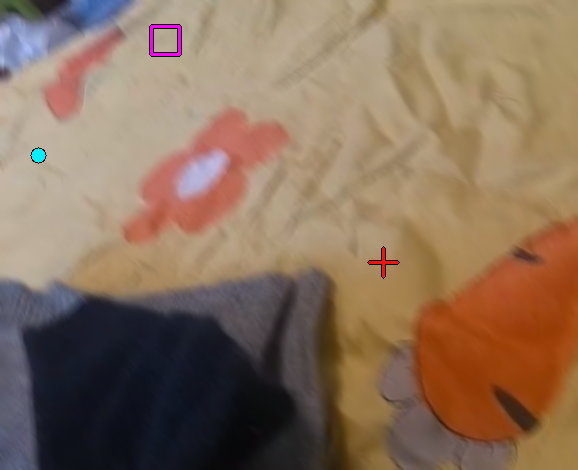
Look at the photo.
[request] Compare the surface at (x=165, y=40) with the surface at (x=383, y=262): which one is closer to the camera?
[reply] The surface at (x=383, y=262)
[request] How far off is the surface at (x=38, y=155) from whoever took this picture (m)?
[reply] Approx. 0.466 meters
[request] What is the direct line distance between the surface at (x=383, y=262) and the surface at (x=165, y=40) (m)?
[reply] Approx. 0.347 meters
